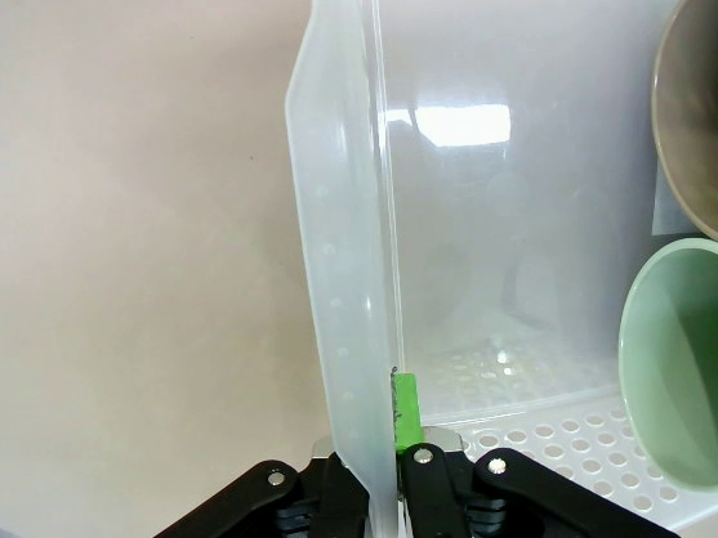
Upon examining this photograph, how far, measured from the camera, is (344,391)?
0.091m

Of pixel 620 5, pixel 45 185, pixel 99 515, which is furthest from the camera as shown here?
pixel 99 515

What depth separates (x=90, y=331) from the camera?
0.207m

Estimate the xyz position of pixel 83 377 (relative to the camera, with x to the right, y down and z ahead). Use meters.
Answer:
(-0.150, 0.059, 0.219)

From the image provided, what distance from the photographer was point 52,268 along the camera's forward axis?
0.197m

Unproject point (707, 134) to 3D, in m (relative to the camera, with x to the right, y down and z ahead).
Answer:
(0.148, -0.057, 0.154)

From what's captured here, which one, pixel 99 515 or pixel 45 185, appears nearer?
pixel 45 185

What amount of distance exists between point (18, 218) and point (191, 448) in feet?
0.493

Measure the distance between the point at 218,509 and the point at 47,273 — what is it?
17.9 centimetres

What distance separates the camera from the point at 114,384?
217mm

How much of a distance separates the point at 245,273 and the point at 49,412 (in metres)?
0.170

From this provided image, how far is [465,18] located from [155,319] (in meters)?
0.184

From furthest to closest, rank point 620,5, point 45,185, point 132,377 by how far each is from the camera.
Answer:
point 132,377 > point 45,185 > point 620,5

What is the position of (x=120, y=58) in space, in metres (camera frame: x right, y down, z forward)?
(-0.099, -0.086, 0.161)

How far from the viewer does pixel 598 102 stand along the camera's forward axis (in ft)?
0.559

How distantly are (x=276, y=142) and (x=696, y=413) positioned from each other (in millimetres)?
204

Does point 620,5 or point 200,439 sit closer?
point 620,5

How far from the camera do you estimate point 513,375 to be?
0.679 ft

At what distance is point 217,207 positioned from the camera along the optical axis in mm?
181

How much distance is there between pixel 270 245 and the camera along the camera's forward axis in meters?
0.185

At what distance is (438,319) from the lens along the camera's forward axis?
0.643ft

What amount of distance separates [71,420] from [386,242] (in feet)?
0.698

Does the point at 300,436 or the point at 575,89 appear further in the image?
the point at 300,436
